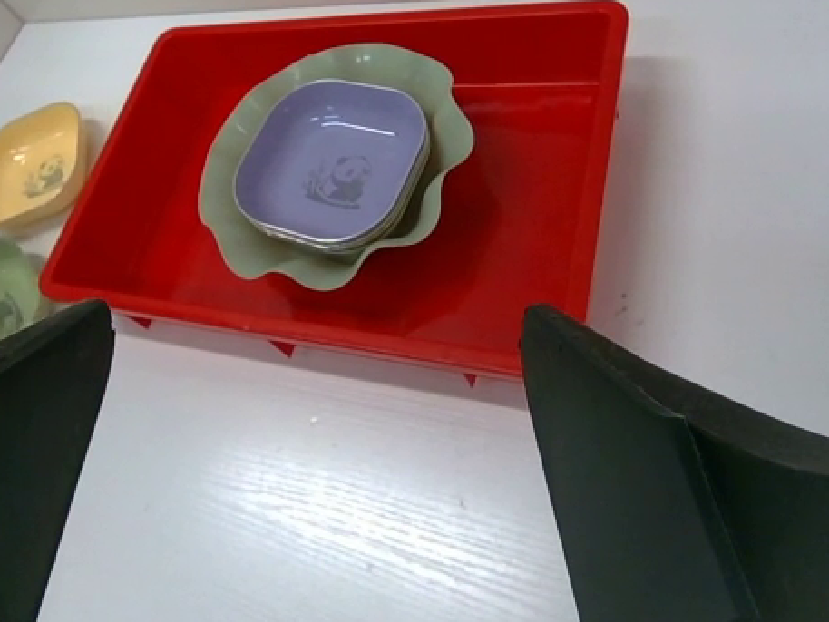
**If this photo were flipped vertically, which side would the yellow dish at (28, 174) be on, right or left?
[A] right
[B] left**
[B]

**Is there more horizontal room between the yellow dish at (28, 174) and the left edge of the photo than between it and the right edge?
[A] yes
[B] no**
[B]

